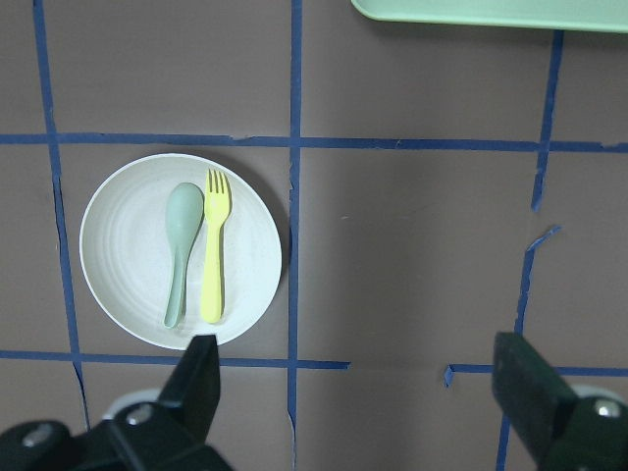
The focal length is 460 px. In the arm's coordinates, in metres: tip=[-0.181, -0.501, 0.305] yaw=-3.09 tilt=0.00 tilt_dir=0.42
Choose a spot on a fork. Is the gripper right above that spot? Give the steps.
Fork: pixel (217, 183)
Where the gripper would land: (341, 209)
Gap right in the picture: about -0.121 m
Gap up in the picture: about 0.029 m
Picture right, in the arm's axes = (cos(yaw), sin(yaw)) = (cos(-3.09), sin(-3.09)) = (-0.999, -0.052)
Picture up, in the arm's axes = (-sin(yaw), cos(yaw)) = (0.052, -0.999)
Move = gap right * picture right + gap up * picture up = -0.121 * (-0.999, -0.052) + 0.029 * (0.052, -0.999) = (0.122, -0.023) m
New position = tip + move = (-0.181, -0.501) + (0.122, -0.023) = (-0.059, -0.524) m
Length of the move = sqrt(0.122^2 + (-0.023)^2) = 0.124 m
Lined up (within 0.02 m)? 0.124 >= 0.02, so no
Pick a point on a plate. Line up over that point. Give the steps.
Plate: pixel (125, 250)
Where the gripper would land: (341, 209)
Gap right in the picture: about -0.223 m
Gap up in the picture: about -0.039 m
Picture right, in the arm's axes = (cos(yaw), sin(yaw)) = (cos(-3.09), sin(-3.09)) = (-0.999, -0.052)
Picture up, in the arm's axes = (-sin(yaw), cos(yaw)) = (0.052, -0.999)
Move = gap right * picture right + gap up * picture up = -0.223 * (-0.999, -0.052) + (-0.039) * (0.052, -0.999) = (0.221, 0.051) m
New position = tip + move = (-0.181, -0.501) + (0.221, 0.051) = (0.040, -0.450) m
Length of the move = sqrt(0.221^2 + 0.051^2) = 0.227 m
Lined up before the move (within 0.02 m)? 0.227 >= 0.02, so no
